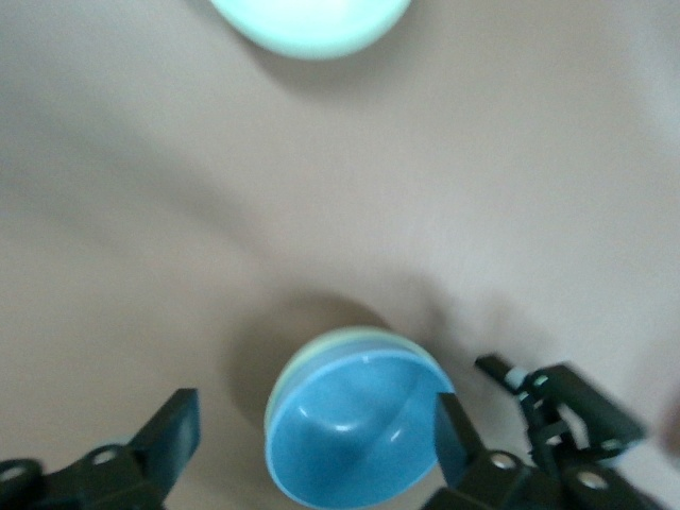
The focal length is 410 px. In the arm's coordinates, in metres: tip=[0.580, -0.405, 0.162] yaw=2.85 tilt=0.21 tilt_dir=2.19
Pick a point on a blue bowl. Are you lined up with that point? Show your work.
Blue bowl: pixel (356, 430)
Where the gripper would land: (294, 298)
Gap right in the picture ≈ 0.042 m
Gap up in the picture ≈ -0.109 m
Picture right, in the arm's axes = (cos(yaw), sin(yaw)) = (cos(2.85), sin(2.85)) = (-0.958, 0.287)
Picture up, in the arm's axes = (-sin(yaw), cos(yaw)) = (-0.287, -0.958)
Move = gap right × picture right + gap up × picture up = 0.042 × (-0.958, 0.287) + (-0.109) × (-0.287, -0.958) = (-0.009, 0.116) m
New position = tip + move = (0.580, -0.405) + (-0.009, 0.116) = (0.571, -0.289) m
Distance to move = √((-0.009)² + 0.116²) = 0.116 m
Lined up (within 0.02 m)? 0.116 ≥ 0.02, so no
